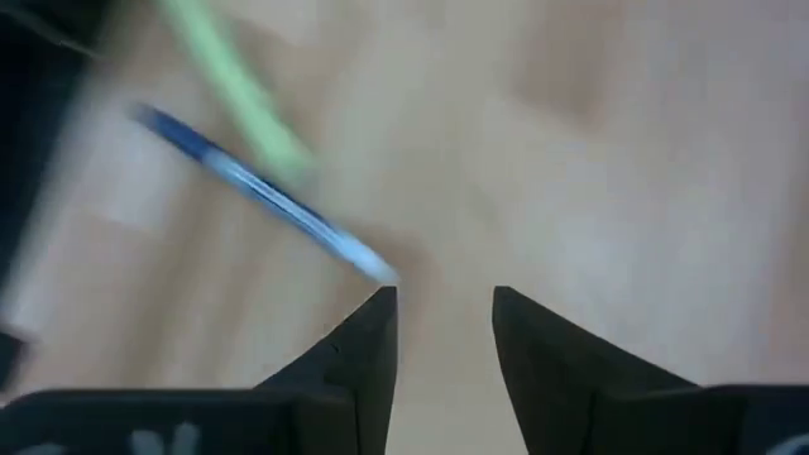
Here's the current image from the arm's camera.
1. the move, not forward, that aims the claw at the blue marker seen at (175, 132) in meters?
left: 0.117 and up: 0.032
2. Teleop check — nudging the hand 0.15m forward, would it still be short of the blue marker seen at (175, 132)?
no
